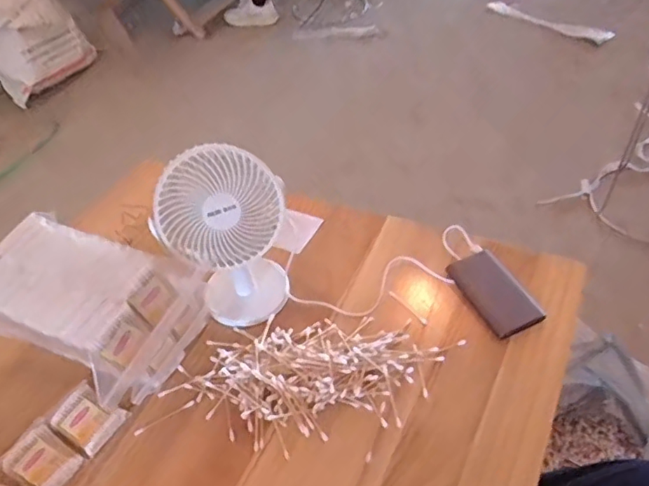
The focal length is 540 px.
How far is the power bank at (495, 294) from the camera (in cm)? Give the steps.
Edges: (465, 256), (525, 329)
True size ≈ 12.4 cm
Size in the image = √((525 - 465)² + (329 - 256)²) = 94 px
Distance = focal length · true size / size in the image = 540 · 12.4 / 94 = 71.2 cm
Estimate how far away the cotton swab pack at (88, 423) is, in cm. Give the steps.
Edges: (62, 400), (111, 438)
True size ≈ 7.2 cm
Size in the image = √((111 - 62)² + (438 - 400)²) = 62 px
Distance = focal length · true size / size in the image = 540 · 7.2 / 62 = 62.7 cm
